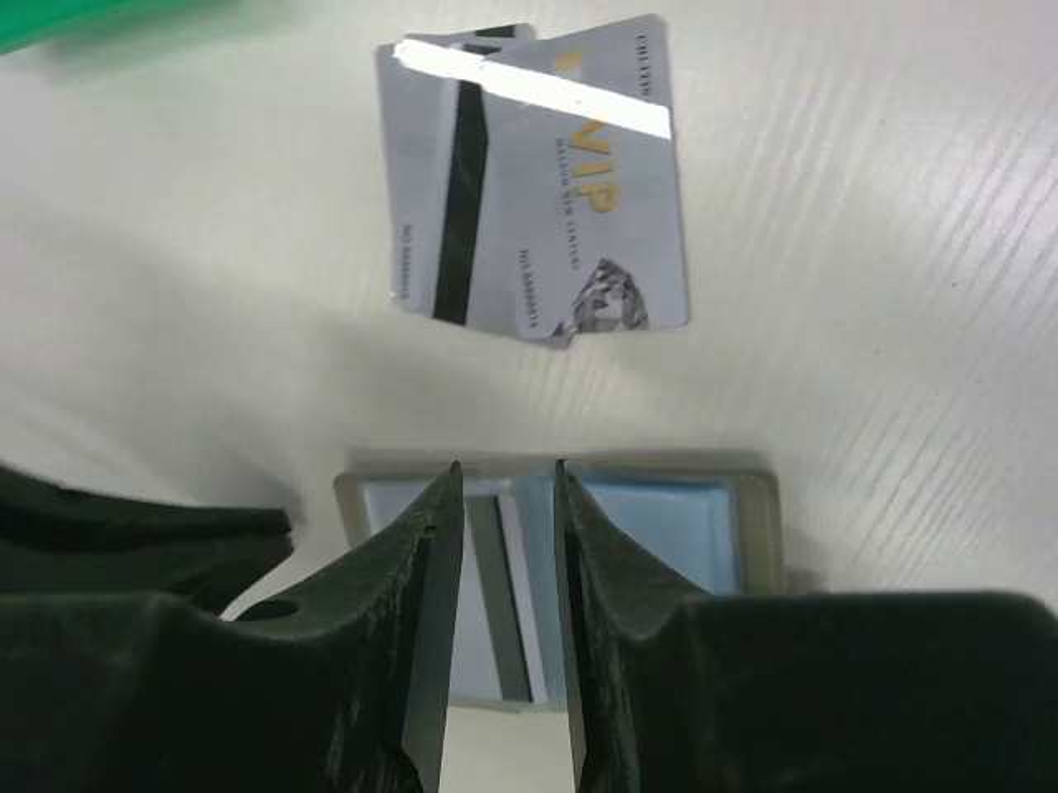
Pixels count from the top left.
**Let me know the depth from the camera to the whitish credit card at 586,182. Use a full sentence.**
The whitish credit card at 586,182 appears at a camera distance of 193 millimeters.

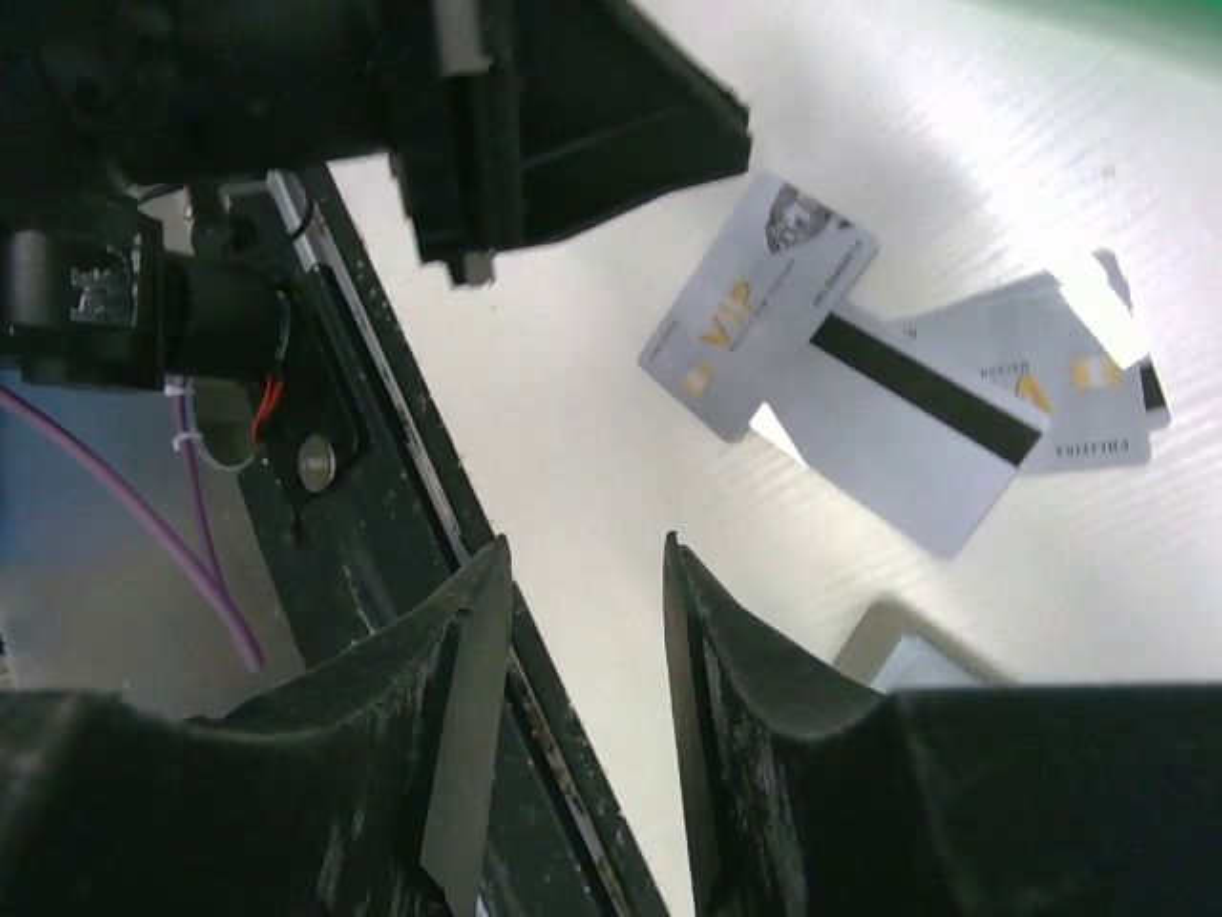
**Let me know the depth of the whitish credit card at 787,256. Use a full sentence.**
The whitish credit card at 787,256 appears at a camera distance of 264 millimeters.

